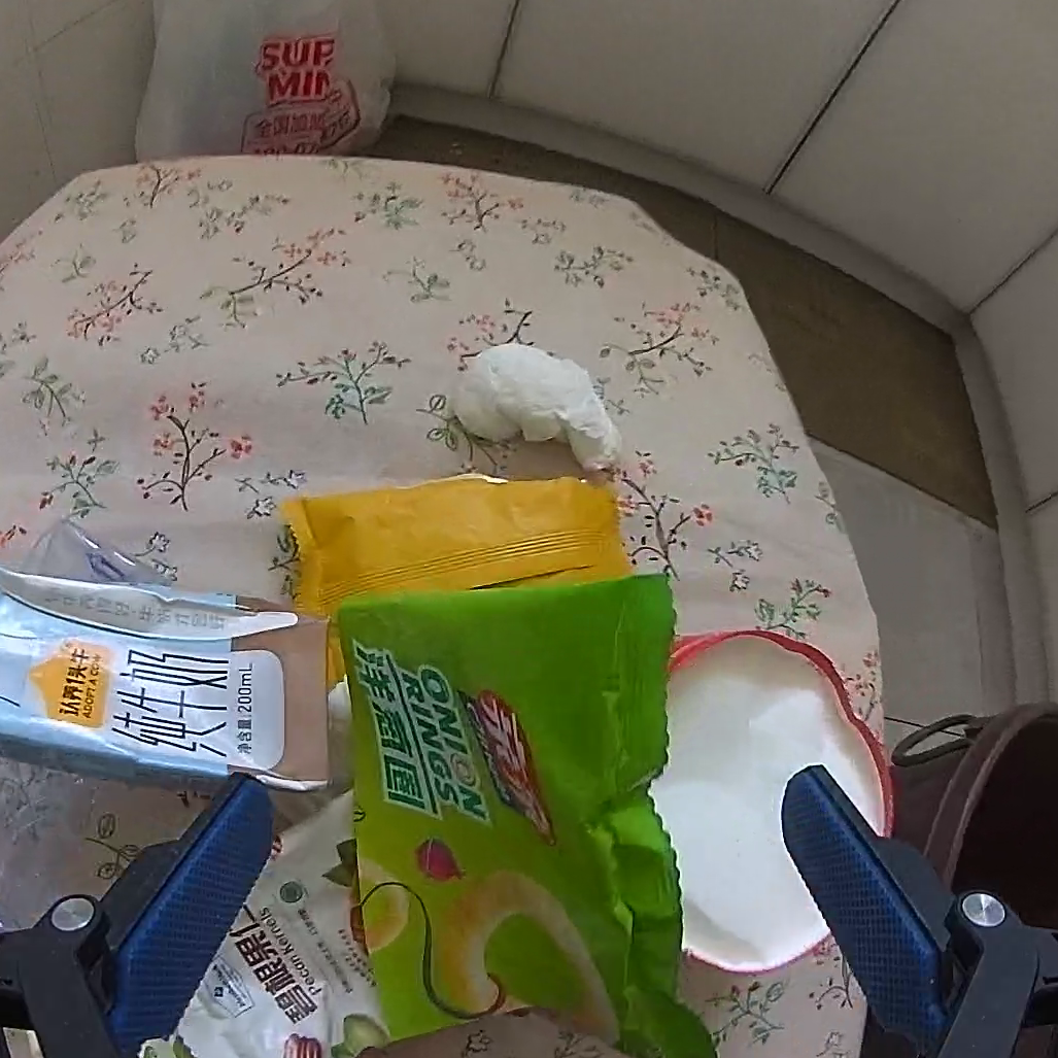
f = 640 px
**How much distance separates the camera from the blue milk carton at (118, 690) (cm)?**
It's roughly 14.3 centimetres from the lens.

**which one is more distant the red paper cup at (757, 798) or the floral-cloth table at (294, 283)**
The floral-cloth table.

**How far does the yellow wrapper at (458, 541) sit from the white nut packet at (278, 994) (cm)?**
It comes to 16.4 centimetres.

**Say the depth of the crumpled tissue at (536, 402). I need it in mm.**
Estimated at 257 millimetres.

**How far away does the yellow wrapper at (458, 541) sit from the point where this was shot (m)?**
The depth is 0.226 metres.

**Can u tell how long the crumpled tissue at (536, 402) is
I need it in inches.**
Around 2.7 inches, longest side.

